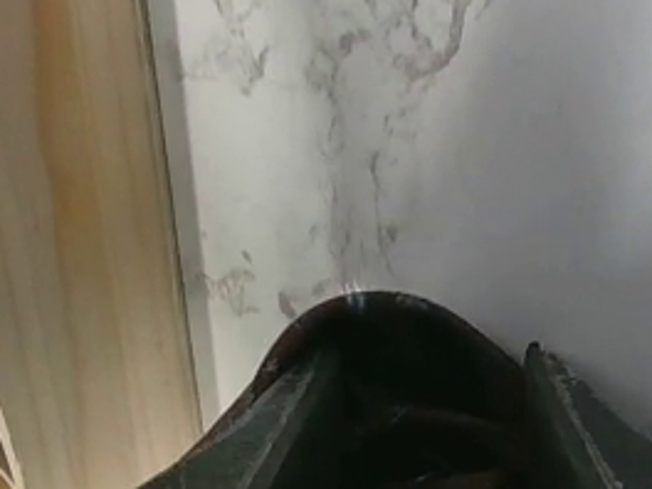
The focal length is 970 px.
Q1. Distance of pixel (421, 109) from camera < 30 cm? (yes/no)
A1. Yes.

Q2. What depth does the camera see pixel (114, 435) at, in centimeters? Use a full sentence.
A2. In camera coordinates, pixel (114, 435) has a depth of 25.3 cm.

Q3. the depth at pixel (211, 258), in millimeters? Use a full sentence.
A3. From the lens, pixel (211, 258) is about 226 mm away.

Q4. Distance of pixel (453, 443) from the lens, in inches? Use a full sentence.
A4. Relative to the camera, pixel (453, 443) sits at a depth of 6.1 in.

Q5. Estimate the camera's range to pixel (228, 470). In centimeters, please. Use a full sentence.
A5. From where the picture was taken, pixel (228, 470) is about 9.9 cm away.

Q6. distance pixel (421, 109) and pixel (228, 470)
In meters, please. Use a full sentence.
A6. The direct distance between pixel (421, 109) and pixel (228, 470) works out to 0.069 m.

